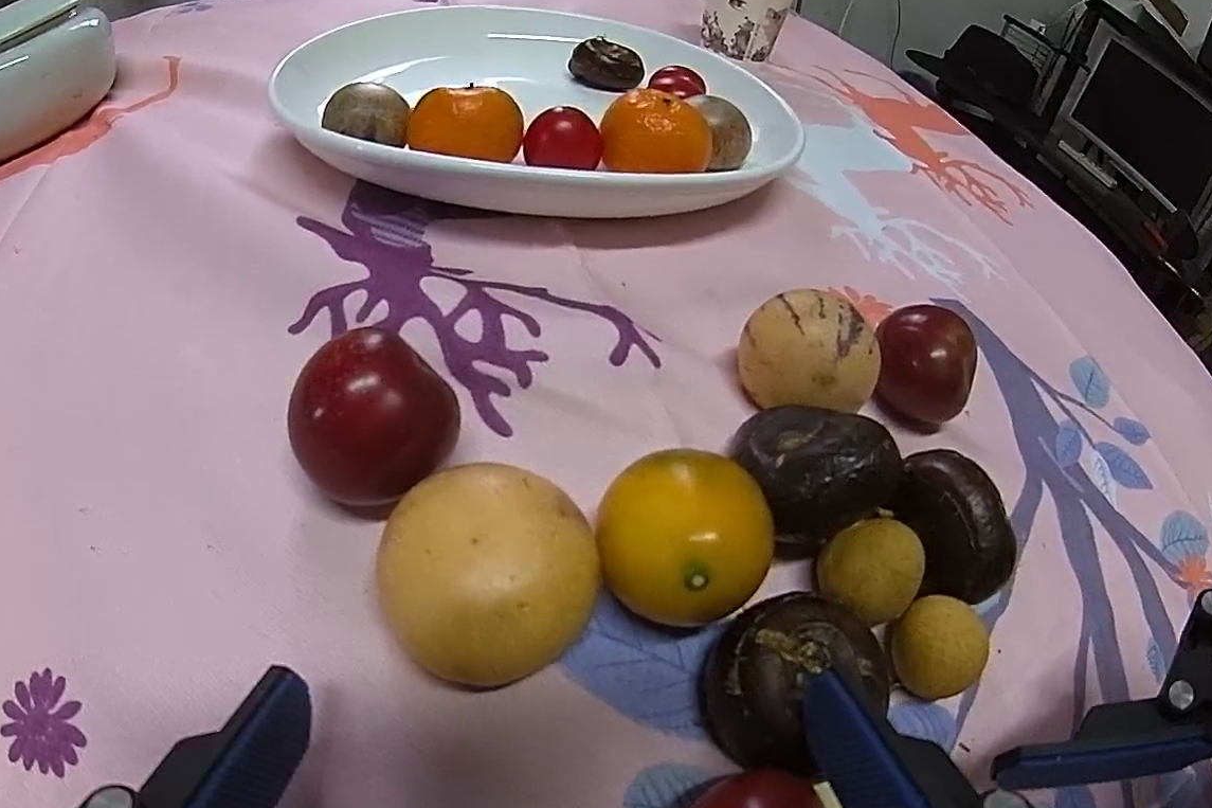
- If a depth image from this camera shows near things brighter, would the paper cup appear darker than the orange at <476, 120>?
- Yes.
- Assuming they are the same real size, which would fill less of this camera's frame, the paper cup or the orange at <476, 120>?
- The paper cup.
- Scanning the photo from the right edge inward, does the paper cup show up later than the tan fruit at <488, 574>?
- No.
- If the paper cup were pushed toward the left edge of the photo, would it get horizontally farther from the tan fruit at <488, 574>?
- No.
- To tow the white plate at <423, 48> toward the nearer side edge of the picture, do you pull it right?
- No.
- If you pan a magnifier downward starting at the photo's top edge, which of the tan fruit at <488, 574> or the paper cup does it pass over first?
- The paper cup.
